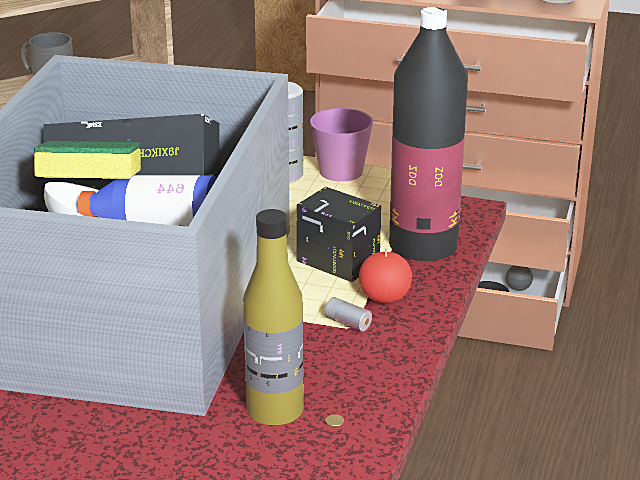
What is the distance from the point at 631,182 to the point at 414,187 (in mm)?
2053

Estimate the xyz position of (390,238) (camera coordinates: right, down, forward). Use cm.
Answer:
(8.9, -0.2, 172.4)

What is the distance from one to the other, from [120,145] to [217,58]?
282.0cm

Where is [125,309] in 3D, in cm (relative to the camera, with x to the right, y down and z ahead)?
(-19.7, 7.0, 137.7)

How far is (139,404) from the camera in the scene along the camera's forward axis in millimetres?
1435

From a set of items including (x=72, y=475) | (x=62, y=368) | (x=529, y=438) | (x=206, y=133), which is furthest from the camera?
(x=529, y=438)

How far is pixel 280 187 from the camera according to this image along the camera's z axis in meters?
1.679

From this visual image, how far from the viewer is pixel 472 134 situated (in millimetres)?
2900

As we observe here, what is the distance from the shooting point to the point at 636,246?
328.8 cm

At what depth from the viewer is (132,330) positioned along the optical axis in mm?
1388

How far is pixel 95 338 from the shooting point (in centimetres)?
140.3

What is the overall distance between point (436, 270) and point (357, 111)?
0.322 metres

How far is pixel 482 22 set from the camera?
9.663 feet

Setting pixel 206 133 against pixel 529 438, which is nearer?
pixel 206 133

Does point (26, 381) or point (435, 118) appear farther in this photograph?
point (435, 118)

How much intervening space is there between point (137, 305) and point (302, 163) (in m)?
0.560

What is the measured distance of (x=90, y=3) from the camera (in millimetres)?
4749

